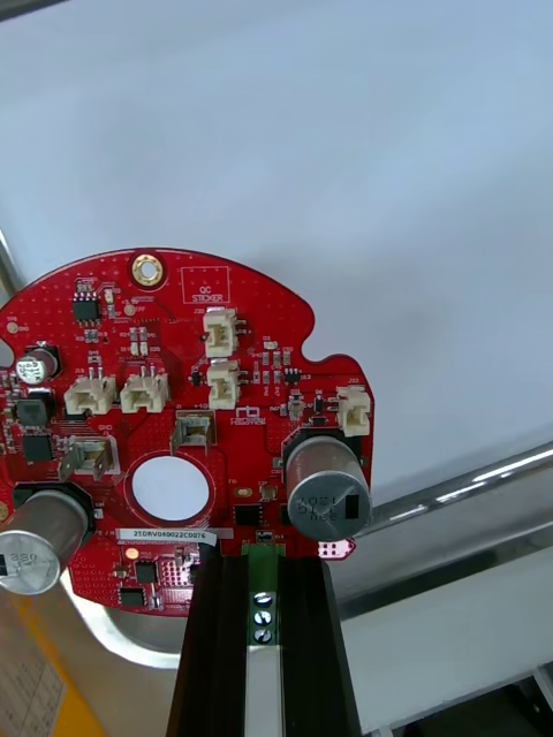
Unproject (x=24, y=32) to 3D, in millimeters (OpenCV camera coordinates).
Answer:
(-74, -100, 138)

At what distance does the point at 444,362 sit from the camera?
18.6cm

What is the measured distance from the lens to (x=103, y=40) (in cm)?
14.2

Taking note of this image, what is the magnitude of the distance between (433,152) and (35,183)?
140 mm

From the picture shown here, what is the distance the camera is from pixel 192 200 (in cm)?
15.8

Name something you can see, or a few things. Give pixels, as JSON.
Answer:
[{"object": "board", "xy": [174, 426]}]

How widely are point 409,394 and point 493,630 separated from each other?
14.6cm

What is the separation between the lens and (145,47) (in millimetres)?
144

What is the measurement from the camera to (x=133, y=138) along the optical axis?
5.91 inches

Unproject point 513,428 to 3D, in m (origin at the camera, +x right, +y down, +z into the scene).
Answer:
(0.110, 0.032, 0.199)

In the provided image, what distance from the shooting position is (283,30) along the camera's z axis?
0.148 meters

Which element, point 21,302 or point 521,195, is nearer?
point 21,302

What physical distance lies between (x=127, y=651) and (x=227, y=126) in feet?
0.650

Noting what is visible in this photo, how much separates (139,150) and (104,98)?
0.061ft

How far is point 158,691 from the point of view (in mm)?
213

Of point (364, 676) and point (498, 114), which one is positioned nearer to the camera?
point (498, 114)

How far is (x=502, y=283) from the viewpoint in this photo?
0.590 ft

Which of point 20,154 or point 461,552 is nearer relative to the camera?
point 20,154
